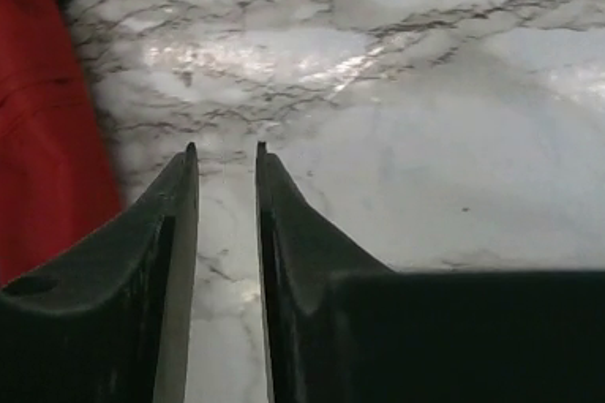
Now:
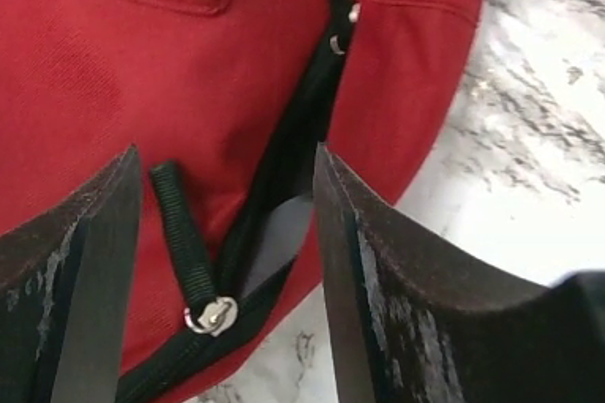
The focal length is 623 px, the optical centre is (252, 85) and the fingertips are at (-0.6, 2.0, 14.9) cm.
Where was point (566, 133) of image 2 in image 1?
[209, 119]
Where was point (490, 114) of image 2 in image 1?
[160, 144]
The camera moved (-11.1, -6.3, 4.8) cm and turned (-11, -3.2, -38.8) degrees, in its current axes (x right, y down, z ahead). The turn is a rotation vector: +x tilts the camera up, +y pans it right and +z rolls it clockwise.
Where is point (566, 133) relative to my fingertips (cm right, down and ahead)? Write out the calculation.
Match in image 1: (209, 119)
Lens distortion: small
Corrected for the turn = (209, 119) rotated by (11, 3.2, 38.8) degrees = (269, -16)
Parallax in x = 269 - 566 = -297 px
Pixels from centre = 269 - 252 = 17 px
Depth = (focal length * move right - pixels from centre * move ahead) / parallax = (623 * (-11.1) - 17 * 4.8) / (-297) = (-6915.3 - 81.6) / (-297) = -6996.9 / (-297) = 23.6 cm
Right of the camera = (x - centre x) * depth / focal length = (566 - 252) * 23.6 / 623 = 11.9 cm
Down from the camera = (y - centre y) * depth / focal length = (133 - 85) * 23.6 / 623 = 1.8 cm
Offset = (right, down, depth) - fingertips = (11.9, 1.8, 23.6) - (-0.6, 2.0, 14.9) = (12.5, -0.2, 8.7) cm
Between the fingers? no
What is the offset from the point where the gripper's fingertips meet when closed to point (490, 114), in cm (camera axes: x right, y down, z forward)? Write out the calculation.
Match in image 1: (160, 144)
Lens distortion: small
Corrected for the turn = (160, 144) rotated by (11, 3.2, 38.8) degrees = (215, -27)
Parallax in x = 215 - 490 = -275 px
Pixels from centre = 215 - 252 = -37 px
Depth = (focal length * move right - pixels from centre * move ahead) / parallax = (623 * (-11.1) - (-37) * 4.8) / (-275) = (-6915.3 - (-177.6)) / (-275) = -6737.7 / (-275) = 24.5 cm
Right of the camera = (x - centre x) * depth / focal length = (490 - 252) * 24.5 / 623 = 9.4 cm
Down from the camera = (y - centre y) * depth / focal length = (114 - 85) * 24.5 / 623 = 1.1 cm
Offset = (right, down, depth) - fingertips = (9.4, 1.1, 24.5) - (-0.6, 2.0, 14.9) = (10.0, -0.9, 9.6) cm
Between the fingers? no
